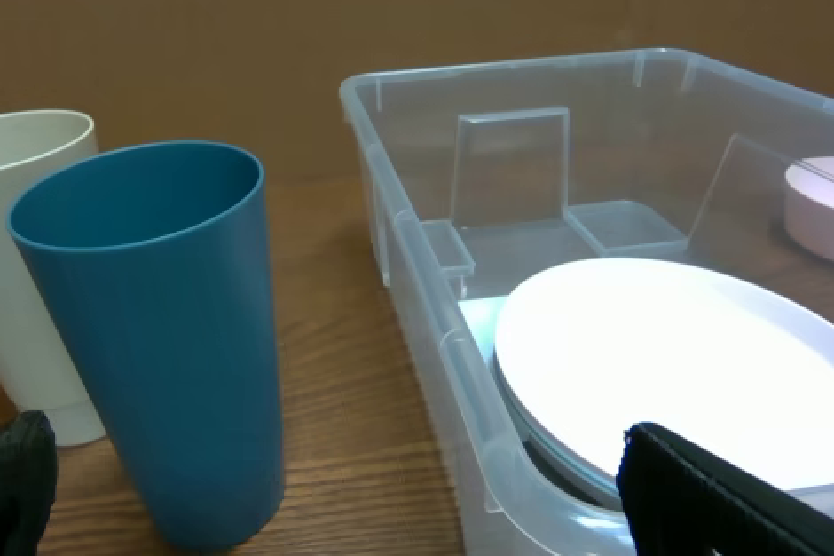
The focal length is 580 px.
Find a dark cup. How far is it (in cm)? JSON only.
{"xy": [176, 363], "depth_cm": 19.6}
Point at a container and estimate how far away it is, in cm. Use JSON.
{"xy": [547, 162], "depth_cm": 47.9}
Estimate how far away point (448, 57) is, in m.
0.586
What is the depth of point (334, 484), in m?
0.288
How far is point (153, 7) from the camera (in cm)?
52.9
